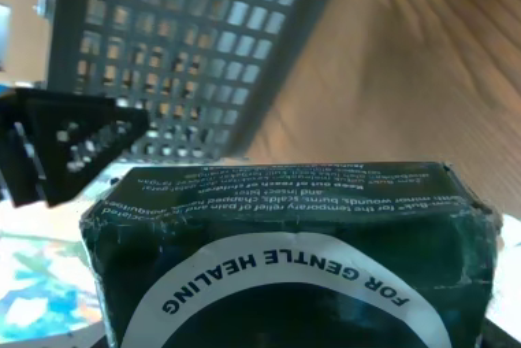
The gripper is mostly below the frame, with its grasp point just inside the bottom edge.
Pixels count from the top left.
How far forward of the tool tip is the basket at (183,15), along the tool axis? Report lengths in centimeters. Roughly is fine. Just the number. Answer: 41
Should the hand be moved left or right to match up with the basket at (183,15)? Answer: left
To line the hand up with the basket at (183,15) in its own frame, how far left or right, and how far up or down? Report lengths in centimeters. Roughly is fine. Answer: 10 left and 4 up
